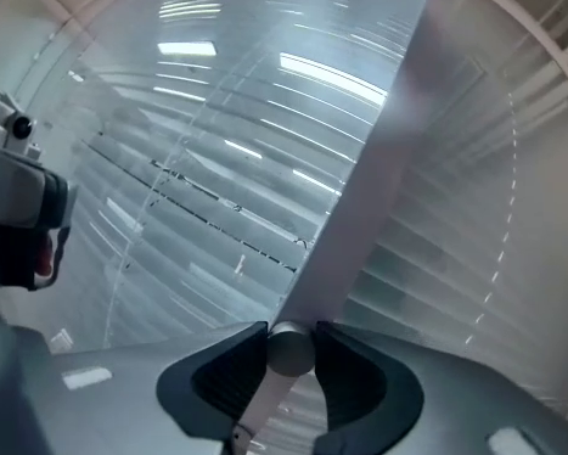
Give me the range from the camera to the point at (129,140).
17.4 centimetres.

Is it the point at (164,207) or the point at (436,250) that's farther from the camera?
The point at (164,207).

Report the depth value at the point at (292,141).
15.1 centimetres.

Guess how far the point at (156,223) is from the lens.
16.0 centimetres.

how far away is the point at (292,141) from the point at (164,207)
13.4 centimetres.

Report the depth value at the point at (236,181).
15.4 centimetres.

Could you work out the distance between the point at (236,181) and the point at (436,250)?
17.7 centimetres.

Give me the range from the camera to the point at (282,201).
14.7 centimetres.

